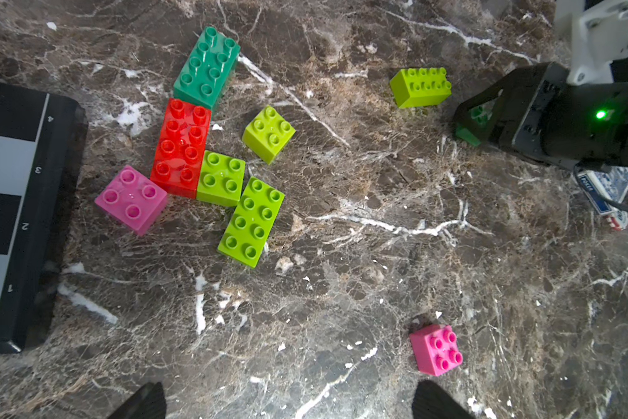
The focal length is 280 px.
* **TCP move to the loose lego seen at column 179, row 144 (L/R, U/D, F/B) (centimeters; positive means left and down and forward):** [7.7, -5.1, 14.8]
